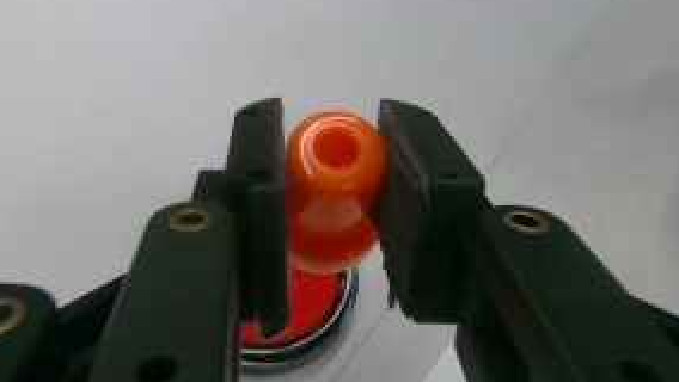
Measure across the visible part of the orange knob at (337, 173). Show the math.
Real size ≈ 3.1 cm
Edges: (337, 113), (337, 270)
Size in the image = 270 − 113 = 157 px
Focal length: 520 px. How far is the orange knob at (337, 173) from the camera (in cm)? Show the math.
Depth = focal length × real size ÷ size in the image = 520 × 3.1 ÷ 157 = 10.3 cm
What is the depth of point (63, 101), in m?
0.24
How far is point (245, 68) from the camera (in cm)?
26.8
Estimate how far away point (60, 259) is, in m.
0.19
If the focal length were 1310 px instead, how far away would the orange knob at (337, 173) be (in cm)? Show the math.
Depth = focal length × real size ÷ size in the image = 1310 × 3.1 ÷ 157 = 25.9 cm
